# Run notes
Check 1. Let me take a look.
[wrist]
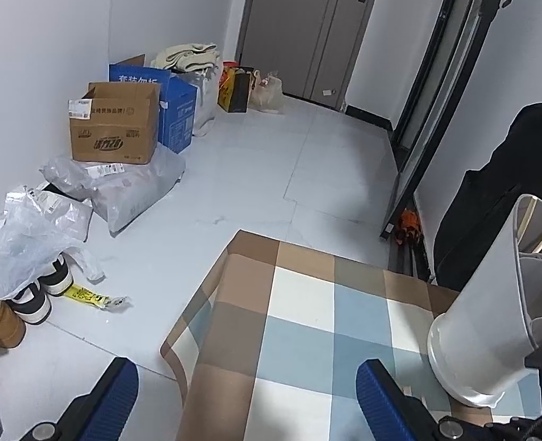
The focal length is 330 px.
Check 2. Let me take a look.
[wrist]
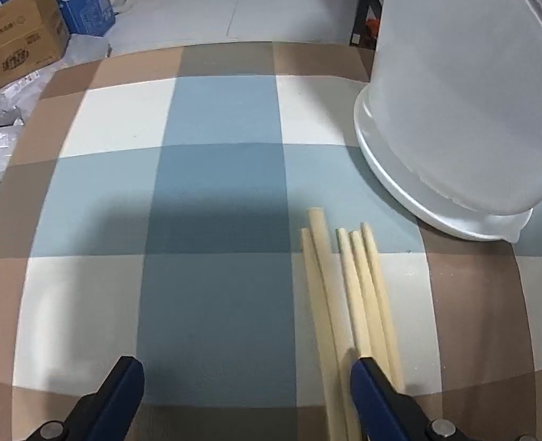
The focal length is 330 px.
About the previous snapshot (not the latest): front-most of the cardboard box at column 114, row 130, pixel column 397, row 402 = Pixel column 397, row 402
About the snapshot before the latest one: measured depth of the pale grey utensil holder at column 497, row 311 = 20.5 cm
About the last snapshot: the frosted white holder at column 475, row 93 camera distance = 8.4 cm
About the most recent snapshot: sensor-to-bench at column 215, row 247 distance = 13.9 cm
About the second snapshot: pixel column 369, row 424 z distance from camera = 8.6 cm
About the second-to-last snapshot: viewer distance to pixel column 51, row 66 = 73.5 cm
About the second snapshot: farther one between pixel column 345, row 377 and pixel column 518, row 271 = Pixel column 518, row 271
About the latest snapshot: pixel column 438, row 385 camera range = 11.4 cm
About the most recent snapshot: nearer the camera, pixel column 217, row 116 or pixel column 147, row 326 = Pixel column 147, row 326
